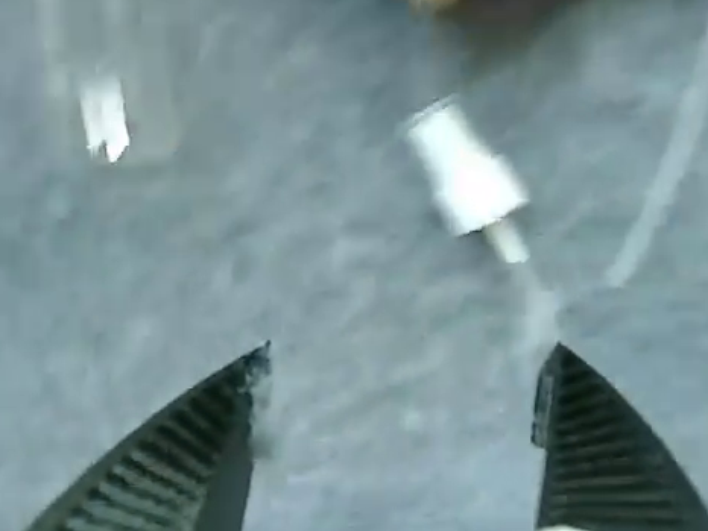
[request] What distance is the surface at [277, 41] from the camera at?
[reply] About 0.231 meters.
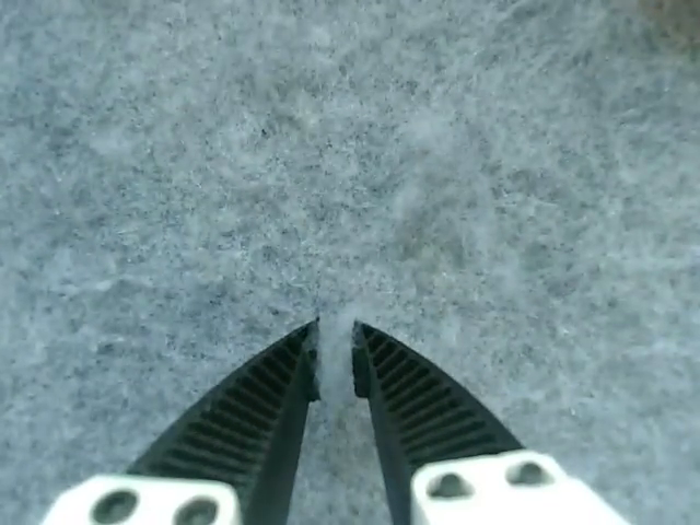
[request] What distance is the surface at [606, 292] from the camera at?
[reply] About 0.131 meters.
